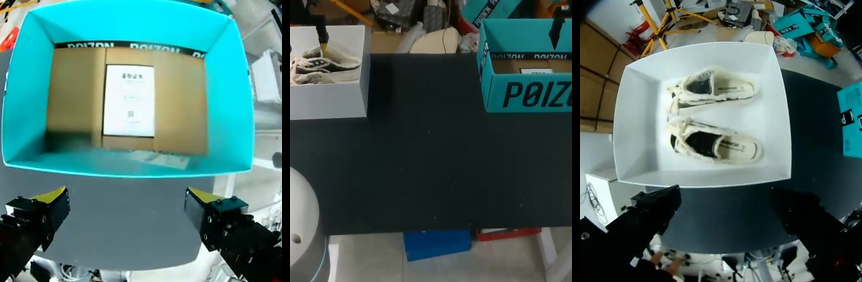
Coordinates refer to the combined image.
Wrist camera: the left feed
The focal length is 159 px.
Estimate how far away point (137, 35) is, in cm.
29.4
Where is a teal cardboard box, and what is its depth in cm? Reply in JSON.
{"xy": [26, 85], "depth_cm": 24.7}
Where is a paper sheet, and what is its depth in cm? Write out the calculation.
Pixel: (129, 100)
Endpoints: (104, 99), (154, 101)
Apparent size = sqrt((154 - 104)^2 + (101 - 99)^2) = 50 px
Actual size: about 11.1 cm
Depth = focal length * actual size / apparent size = 159 * 11.1 / 50 = 35.3 cm
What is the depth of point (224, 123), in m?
0.279
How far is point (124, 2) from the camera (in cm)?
20.0
